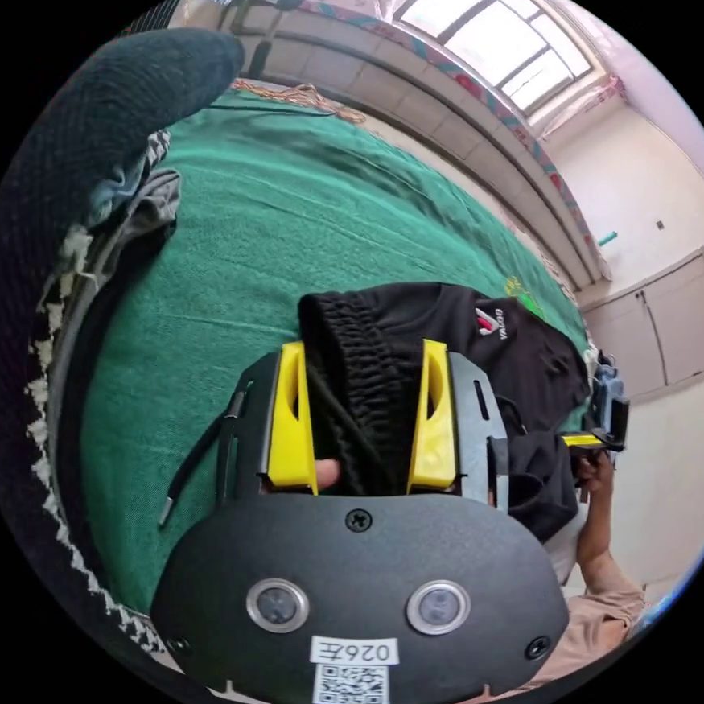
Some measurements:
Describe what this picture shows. A fisheye view shows a gripper with yellow jaws at a black garment on a green-covered bed, with a window beyond and a person's arm at the right.
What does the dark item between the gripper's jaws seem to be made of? It seems to be made of soft fabric.
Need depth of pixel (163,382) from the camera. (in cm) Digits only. 16.1
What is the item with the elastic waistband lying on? A green bed cover
